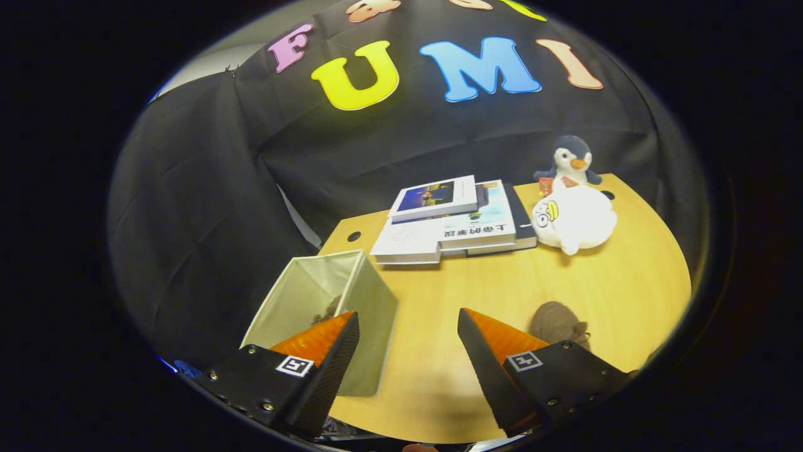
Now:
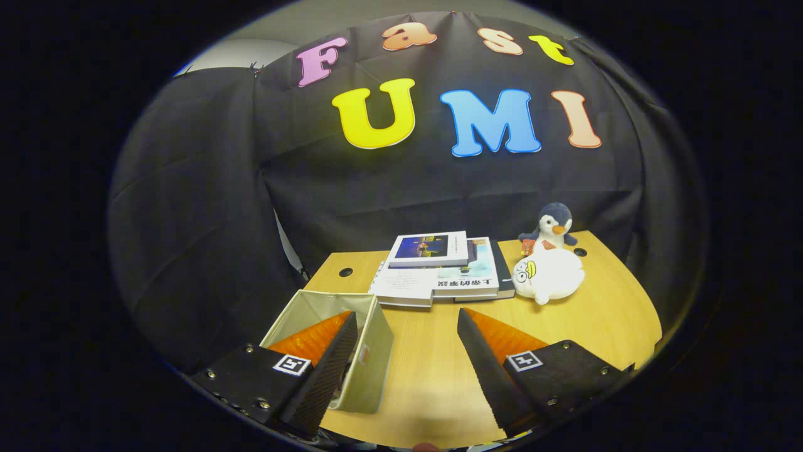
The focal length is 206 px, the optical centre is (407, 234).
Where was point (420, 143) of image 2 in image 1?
[410, 96]
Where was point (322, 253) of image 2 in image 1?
[334, 222]
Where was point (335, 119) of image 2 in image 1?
[318, 90]
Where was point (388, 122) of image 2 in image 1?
[371, 81]
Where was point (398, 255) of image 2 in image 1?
[400, 208]
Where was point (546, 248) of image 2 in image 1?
[567, 186]
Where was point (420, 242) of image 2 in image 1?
[424, 192]
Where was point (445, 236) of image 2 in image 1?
[451, 182]
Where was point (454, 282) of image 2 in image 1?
[463, 230]
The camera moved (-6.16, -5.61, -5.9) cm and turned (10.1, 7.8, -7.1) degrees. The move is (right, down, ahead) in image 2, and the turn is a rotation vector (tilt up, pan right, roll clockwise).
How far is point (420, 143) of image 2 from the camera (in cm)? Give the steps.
Same point in image 1: (410, 96)
Lens distortion: too large to triangulate
Depth ≈ 69.9 cm
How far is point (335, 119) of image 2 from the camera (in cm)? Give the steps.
Same point in image 1: (318, 90)
Lens distortion: too large to triangulate
Depth ≈ 67.2 cm
